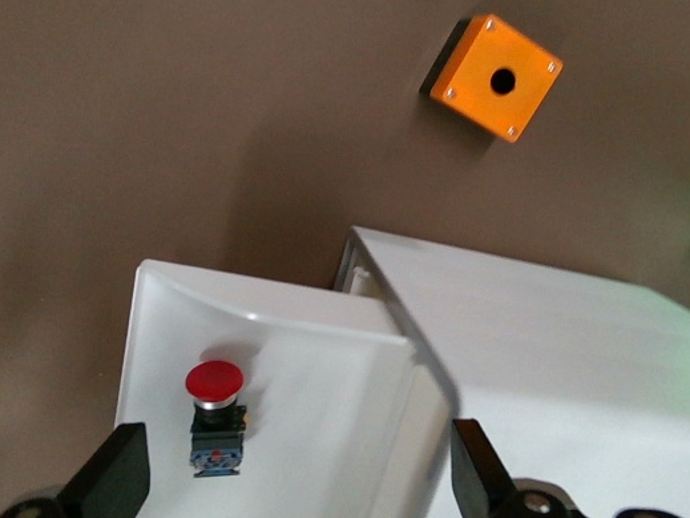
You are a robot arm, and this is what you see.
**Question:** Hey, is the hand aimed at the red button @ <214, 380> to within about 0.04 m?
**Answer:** no

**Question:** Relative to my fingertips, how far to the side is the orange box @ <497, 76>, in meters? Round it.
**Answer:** right: 0.15 m

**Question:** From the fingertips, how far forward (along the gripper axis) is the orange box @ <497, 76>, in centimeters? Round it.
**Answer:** 28 cm

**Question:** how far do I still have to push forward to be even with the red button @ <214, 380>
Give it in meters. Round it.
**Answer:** 0.17 m

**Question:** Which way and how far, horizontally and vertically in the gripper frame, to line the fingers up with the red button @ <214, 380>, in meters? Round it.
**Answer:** left: 0.07 m, then down: 0.05 m

